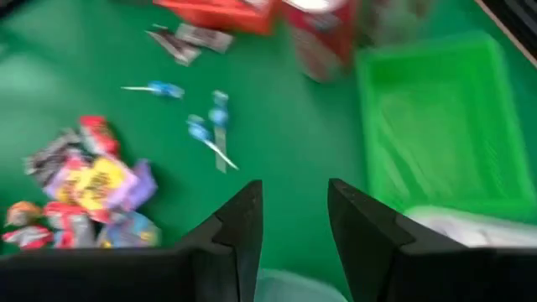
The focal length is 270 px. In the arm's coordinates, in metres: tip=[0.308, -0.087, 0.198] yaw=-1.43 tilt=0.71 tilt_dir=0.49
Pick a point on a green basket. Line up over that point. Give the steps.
Green basket: pixel (428, 126)
Where the gripper would land: (329, 221)
Error right in the picture ≈ 0.107 m
Error up in the picture ≈ 0.095 m
Picture right, in the arm's axes = (cos(yaw), sin(yaw)) = (cos(-1.43), sin(-1.43)) = (0.140, -0.990)
Picture up, in the arm's axes = (-sin(yaw), cos(yaw)) = (0.990, 0.140)
Move = error right × picture right + error up × picture up = 0.107 × (0.140, -0.990) + 0.095 × (0.990, 0.140) = (0.109, -0.093) m
Goal = tip + move = (0.308, -0.087) + (0.109, -0.093) = (0.417, -0.180) m
Distance to move = √(0.109² + (-0.093)²) = 0.143 m
Lined up to begin with (within 0.02 m)? 0.143 ≥ 0.02, so no
